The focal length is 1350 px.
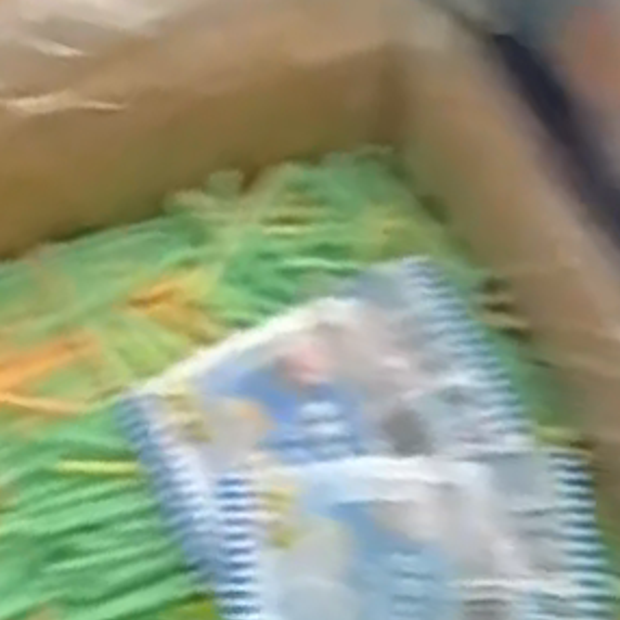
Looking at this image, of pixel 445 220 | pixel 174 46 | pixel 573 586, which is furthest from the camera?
pixel 445 220

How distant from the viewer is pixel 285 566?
386 millimetres

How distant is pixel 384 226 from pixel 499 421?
0.08 m

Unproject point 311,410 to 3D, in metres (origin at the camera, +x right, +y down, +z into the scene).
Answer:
(0.000, 0.031, 0.411)

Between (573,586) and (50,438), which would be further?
(50,438)

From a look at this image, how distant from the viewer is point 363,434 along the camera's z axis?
40.5 centimetres

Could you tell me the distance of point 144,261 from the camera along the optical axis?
446 mm

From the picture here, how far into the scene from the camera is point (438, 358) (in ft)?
1.35

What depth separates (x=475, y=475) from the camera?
1.312ft

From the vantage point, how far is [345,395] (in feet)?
1.35

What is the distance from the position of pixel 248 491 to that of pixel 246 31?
5.54 inches

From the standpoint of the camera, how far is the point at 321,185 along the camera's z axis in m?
0.46

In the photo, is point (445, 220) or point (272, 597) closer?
point (272, 597)

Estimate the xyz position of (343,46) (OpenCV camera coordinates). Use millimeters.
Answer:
(10, -81, 425)

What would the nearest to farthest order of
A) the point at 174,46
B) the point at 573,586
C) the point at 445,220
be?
the point at 573,586 → the point at 174,46 → the point at 445,220

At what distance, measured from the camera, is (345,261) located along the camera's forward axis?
44.4cm

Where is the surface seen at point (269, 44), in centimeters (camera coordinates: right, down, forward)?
(-1.3, -8.1, 42.3)

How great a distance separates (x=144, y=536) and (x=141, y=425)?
34 millimetres

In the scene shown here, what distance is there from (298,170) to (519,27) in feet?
0.28

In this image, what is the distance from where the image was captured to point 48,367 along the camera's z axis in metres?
0.44

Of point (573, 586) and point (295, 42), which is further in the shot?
point (295, 42)
